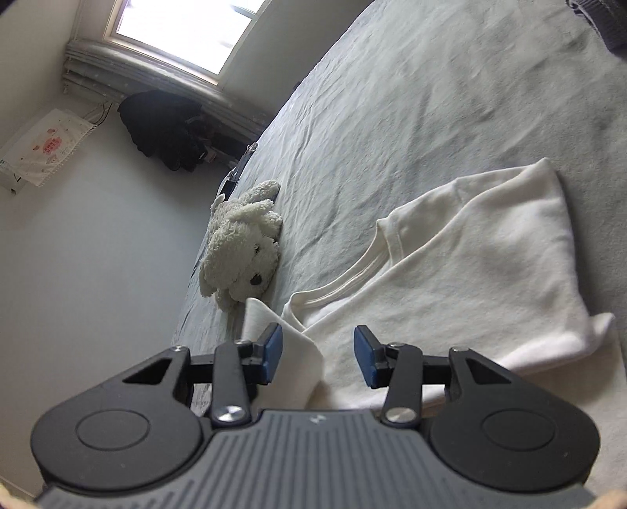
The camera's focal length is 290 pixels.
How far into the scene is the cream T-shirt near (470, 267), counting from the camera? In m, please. ~0.154 meters
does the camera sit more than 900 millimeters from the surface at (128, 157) yes
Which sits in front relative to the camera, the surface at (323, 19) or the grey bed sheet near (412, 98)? the grey bed sheet near (412, 98)
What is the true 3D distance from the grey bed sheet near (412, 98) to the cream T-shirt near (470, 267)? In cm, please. ~25.7 centimeters
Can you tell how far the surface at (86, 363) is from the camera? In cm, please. ~132.0 centimeters
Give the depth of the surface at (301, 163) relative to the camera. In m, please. ~0.579 meters
